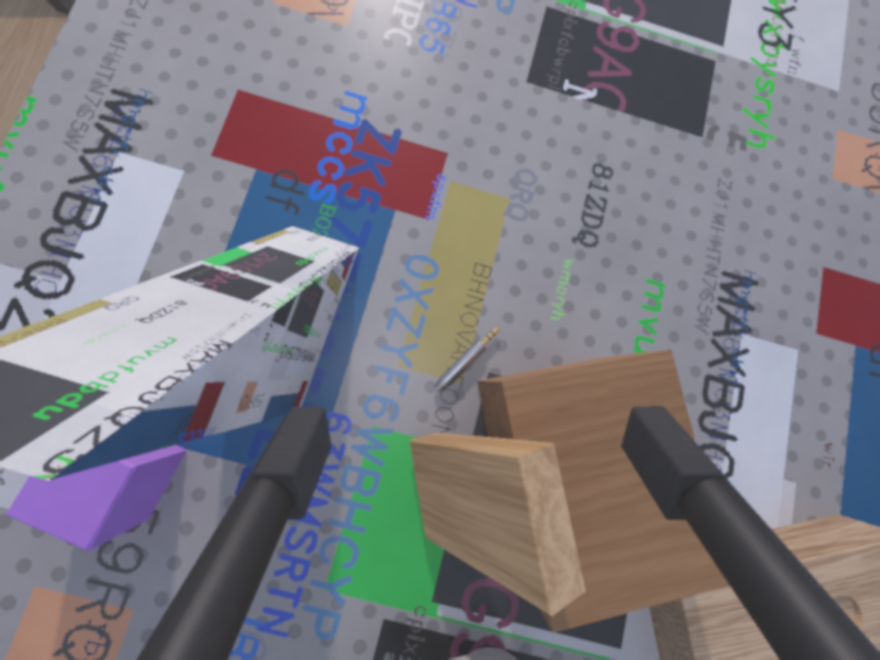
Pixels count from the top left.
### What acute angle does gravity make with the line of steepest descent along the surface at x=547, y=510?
64°

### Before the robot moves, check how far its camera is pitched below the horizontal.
81°

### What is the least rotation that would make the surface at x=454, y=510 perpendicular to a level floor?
26°

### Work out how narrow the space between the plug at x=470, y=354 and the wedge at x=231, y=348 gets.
7 cm

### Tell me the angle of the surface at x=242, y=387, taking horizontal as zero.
90°

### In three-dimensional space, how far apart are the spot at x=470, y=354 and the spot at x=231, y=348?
13 cm

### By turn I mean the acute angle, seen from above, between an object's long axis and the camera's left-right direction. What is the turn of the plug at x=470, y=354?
44°

